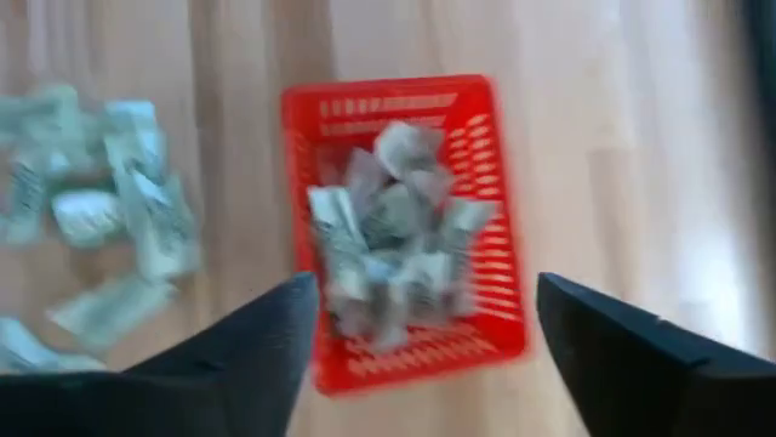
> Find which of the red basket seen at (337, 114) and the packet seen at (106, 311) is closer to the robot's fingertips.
red basket
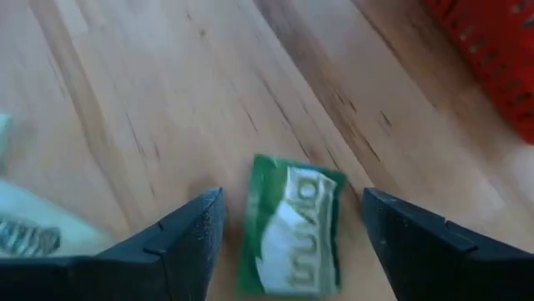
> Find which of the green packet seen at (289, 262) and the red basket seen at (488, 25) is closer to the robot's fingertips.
green packet
